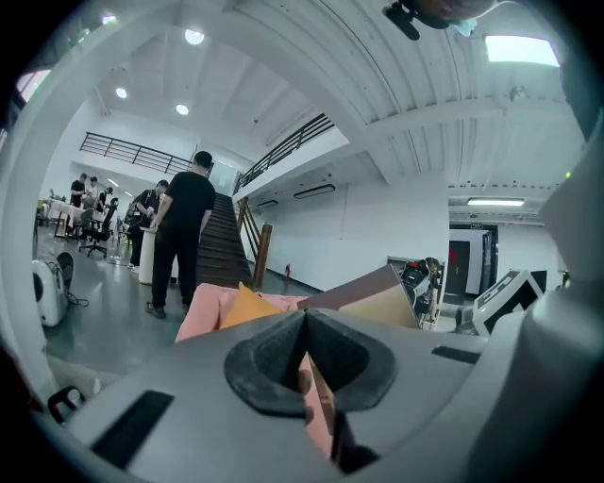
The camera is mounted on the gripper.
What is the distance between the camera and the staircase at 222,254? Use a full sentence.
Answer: From the lens, the staircase at 222,254 is about 2926 millimetres away.
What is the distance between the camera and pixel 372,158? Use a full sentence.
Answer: From the lens, pixel 372,158 is about 1869 millimetres away.
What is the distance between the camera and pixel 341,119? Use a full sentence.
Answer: From the lens, pixel 341,119 is about 1289 millimetres away.
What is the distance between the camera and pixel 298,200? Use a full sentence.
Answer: From the lens, pixel 298,200 is about 4294 millimetres away.
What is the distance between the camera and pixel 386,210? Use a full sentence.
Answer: From the lens, pixel 386,210 is about 2415 millimetres away.
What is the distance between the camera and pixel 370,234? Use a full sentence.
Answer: From the lens, pixel 370,234 is about 2573 millimetres away.
